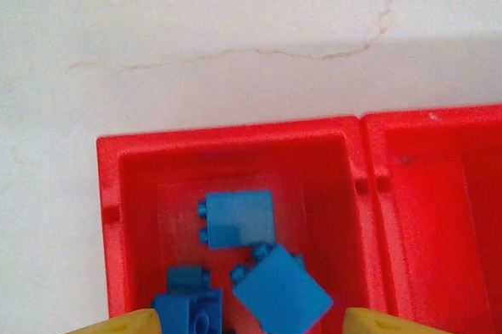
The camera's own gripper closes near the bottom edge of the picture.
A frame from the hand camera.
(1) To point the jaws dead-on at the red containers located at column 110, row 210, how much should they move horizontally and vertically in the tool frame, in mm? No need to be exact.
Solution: 59 left, 8 up
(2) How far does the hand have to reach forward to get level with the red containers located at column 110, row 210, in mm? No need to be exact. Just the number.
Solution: 54
